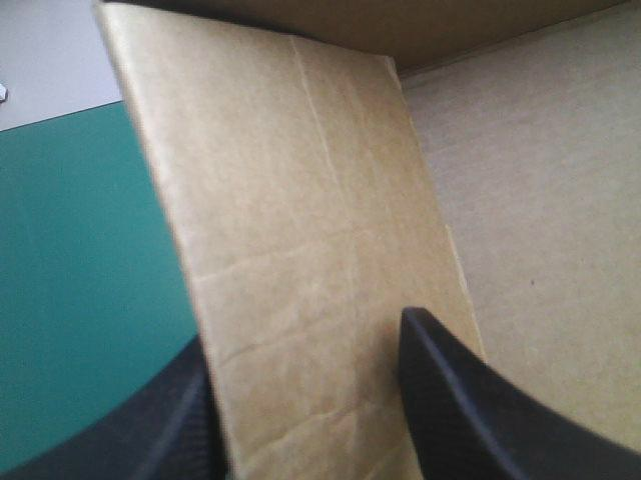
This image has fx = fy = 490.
(1) please estimate depth for the cardboard box located at (301,230)
Solution: 109 millimeters
(2) Depth-wise, point (324,441) or point (369,230): which comes first?
Solution: point (324,441)
(3) Tell me if point (189,432) is nearer to the camera than 100 millimeters.
Solution: yes
(4) How far back from the lens is point (167,386)?
Solution: 83 millimeters
(5) distance camera point (445,356)
Solution: 91 millimeters
(6) If I'm looking through this camera, how far away is point (217,256)?
Solution: 88 millimeters
(7) the depth at point (195,420)?
Solution: 80 millimeters
(8) Based on this photo, what's the distance between point (217,256) and the cardboard box located at (301,230)?
Solution: 26 millimeters
